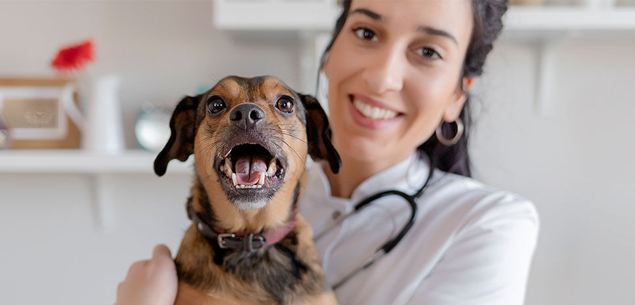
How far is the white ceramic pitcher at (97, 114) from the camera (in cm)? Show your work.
Edge pixels: (93, 76), (93, 152)
Actual size ~ 31.8 cm
Size in the image = 152 - 76 = 76 px
Focal length ~ 500 px
Distance from the camera = focal length * actual size / size in the image = 500 * 31.8 / 76 = 209.2 cm
